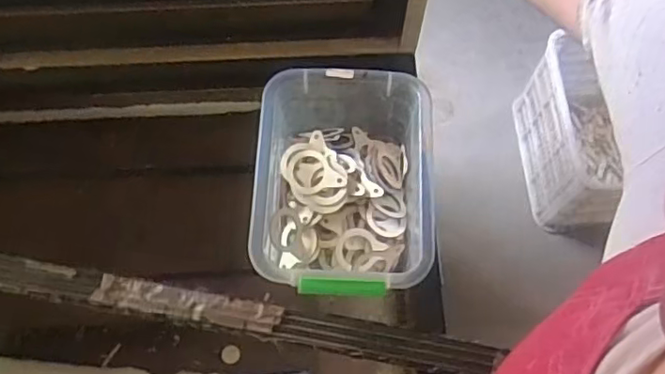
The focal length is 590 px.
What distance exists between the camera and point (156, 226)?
833mm

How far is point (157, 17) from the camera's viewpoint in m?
0.743

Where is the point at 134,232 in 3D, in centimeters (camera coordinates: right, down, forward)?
(-27.7, 6.4, 83.1)

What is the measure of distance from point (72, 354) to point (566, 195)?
108.4 centimetres

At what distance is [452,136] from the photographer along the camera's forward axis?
1.675 meters

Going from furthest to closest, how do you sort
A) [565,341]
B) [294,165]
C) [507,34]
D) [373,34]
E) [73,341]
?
[507,34]
[73,341]
[373,34]
[294,165]
[565,341]

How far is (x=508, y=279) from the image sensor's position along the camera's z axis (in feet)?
4.864

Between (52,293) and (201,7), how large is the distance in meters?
0.379

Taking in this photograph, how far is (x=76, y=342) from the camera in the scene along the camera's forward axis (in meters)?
0.962

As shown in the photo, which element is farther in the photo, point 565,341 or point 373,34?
point 373,34

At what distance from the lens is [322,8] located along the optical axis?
0.733 meters

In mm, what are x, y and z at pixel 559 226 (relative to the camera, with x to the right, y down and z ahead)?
(593, 104, 1547)

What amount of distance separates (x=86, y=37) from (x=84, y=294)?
1.098ft

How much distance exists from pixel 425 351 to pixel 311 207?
0.199 meters

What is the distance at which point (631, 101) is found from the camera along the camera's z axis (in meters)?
0.385

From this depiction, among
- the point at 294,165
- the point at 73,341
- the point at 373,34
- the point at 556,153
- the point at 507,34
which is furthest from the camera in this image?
the point at 507,34

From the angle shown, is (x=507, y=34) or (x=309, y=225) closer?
(x=309, y=225)

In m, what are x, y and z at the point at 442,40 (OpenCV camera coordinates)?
(0.308, -0.408, 1.651)

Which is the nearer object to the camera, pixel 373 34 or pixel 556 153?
pixel 373 34

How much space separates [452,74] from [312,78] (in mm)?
1158

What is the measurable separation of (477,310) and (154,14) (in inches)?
43.31

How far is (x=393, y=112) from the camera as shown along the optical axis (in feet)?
2.260

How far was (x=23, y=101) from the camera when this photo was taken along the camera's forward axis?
0.828 metres
